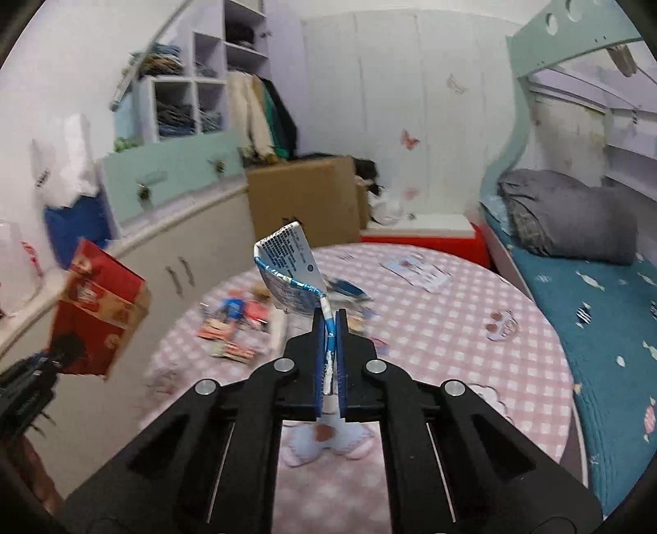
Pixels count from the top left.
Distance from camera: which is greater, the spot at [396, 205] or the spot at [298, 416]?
The spot at [396, 205]
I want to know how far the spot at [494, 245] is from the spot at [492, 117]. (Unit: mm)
Approx. 819 millimetres
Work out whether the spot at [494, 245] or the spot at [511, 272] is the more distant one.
The spot at [494, 245]
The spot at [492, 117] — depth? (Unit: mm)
Approx. 1171 millimetres
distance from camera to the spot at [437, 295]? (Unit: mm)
Approx. 355 millimetres
